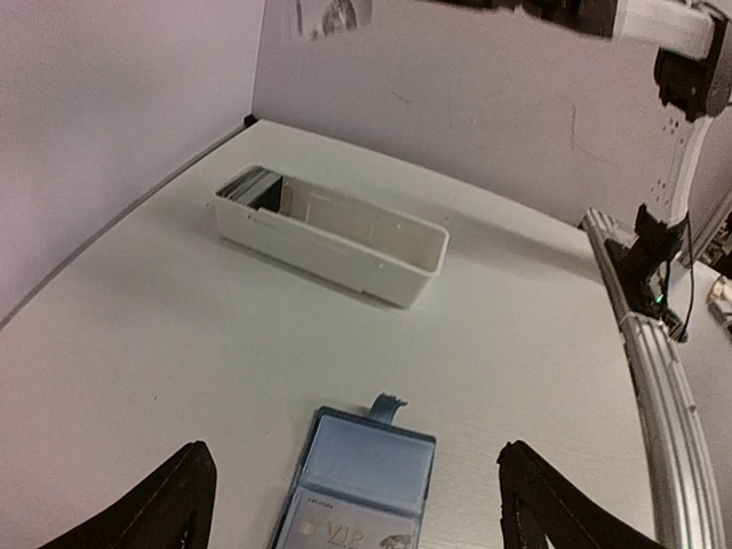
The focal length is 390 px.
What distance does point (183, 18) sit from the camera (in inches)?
17.32

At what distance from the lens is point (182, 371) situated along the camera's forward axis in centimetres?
31.6

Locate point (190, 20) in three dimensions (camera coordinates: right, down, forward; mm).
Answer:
(-241, -362, 457)

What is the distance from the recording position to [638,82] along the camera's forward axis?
0.530 m

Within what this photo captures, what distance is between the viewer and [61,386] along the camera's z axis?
0.269 meters

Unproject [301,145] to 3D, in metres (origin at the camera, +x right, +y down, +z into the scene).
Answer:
(-0.099, -0.225, 0.693)

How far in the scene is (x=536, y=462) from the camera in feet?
0.251

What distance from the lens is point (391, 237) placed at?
47.6cm

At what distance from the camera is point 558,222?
27.24 inches

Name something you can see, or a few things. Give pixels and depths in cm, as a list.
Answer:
- card lettered VIP (343, 535): 23.9 cm

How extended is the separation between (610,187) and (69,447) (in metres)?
0.922

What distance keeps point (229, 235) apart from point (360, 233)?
162 mm

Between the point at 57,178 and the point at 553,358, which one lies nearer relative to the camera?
the point at 57,178

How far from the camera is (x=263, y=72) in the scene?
2.375 feet

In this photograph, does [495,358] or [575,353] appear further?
[575,353]

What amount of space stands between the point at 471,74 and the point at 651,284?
49.6cm

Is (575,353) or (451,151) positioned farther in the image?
(451,151)

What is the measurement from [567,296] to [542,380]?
18.2 centimetres
